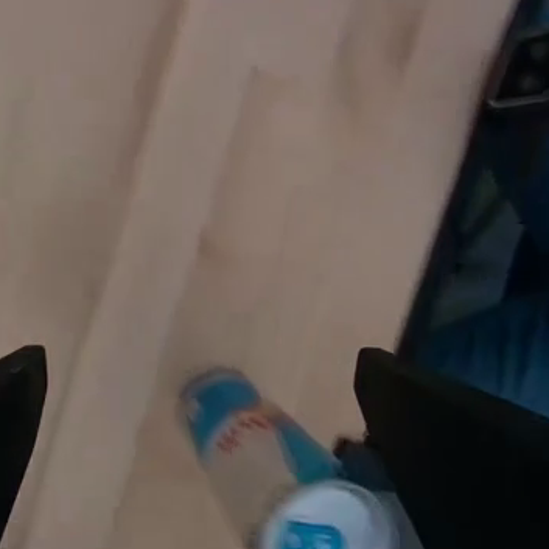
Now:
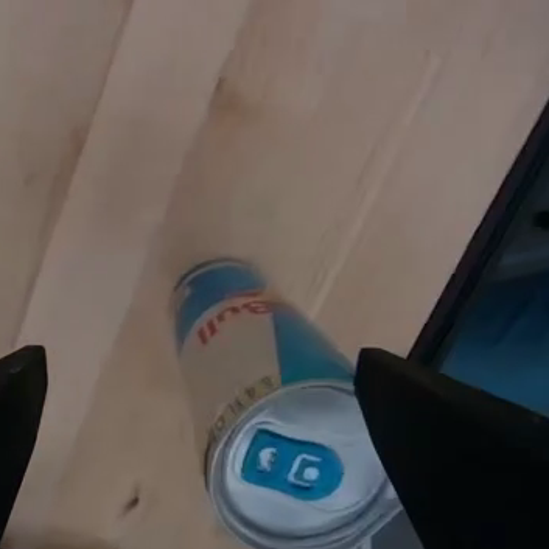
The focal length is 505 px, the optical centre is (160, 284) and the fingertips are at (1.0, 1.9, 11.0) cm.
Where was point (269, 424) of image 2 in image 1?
[293, 516]
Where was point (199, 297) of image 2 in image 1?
[209, 410]
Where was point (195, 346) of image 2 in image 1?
[218, 456]
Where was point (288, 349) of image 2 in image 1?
[298, 460]
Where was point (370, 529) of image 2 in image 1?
out of view
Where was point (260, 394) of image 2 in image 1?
[282, 494]
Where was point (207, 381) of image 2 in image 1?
[237, 486]
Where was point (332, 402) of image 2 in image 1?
[333, 495]
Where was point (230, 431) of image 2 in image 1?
[267, 525]
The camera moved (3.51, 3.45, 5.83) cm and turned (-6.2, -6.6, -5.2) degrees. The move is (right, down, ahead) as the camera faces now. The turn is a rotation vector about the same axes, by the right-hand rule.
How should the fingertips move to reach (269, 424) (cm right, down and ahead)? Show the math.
In image 1: (293, 516)
Lens distortion: small
With the camera's turn undone = (293, 516) rotated by (6.2, 6.6, 5.2) degrees = (331, 473)
Shift in x = 331 − 269 = 62 px
Pixels from centre = 331 − 160 = 171 px
Depth = (focal length × move right − pixels from centre × move ahead) / shift = (505 × 3.51 − 171 × 5.83) / 62 = (1772.55 − 996.93) / 62 = 775.62 / 62 = 12.5 cm
Right of the camera = (x − centre x) × depth / focal length = (269 − 160) × 12.5 / 505 = 2.7 cm
Down from the camera = (y − centre y) × depth / focal length = (424 − 284) × 12.5 / 505 = 3.5 cm
Offset = (right, down, depth) − fingertips = (2.7, 3.5, 12.5) − (1.0, 1.9, 11.0) = (1.7, 1.6, 1.5) cm
Would the fingertips close on that exact spot? no
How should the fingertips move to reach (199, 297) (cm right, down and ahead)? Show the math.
In image 1: (209, 410)
Lens distortion: small
With the camera's turn undone = (209, 410) rotated by (6.2, 6.6, 5.2) degrees = (258, 361)
Shift in y = 361 − 297 = 64 px
Pixels from centre = 361 − 284 = 77 px
Depth = (focal length × move down − pixels from centre × move ahead) / shift = (505 × 3.45 − 77 × 5.83) / 64 = (1742.25 − 448.91) / 64 = 1293.34 / 64 = 20.2 cm
Right of the camera = (x − centre x) × depth / focal length = (199 − 160) × 20.2 / 505 = 1.6 cm
Down from the camera = (y − centre y) × depth / focal length = (297 − 284) × 20.2 / 505 = 0.5 cm
Offset = (right, down, depth) − fingertips = (1.6, 0.5, 20.2) − (1.0, 1.9, 11.0) = (0.6, -1.4, 9.2) cm
Would the fingertips close on that exact spot? no
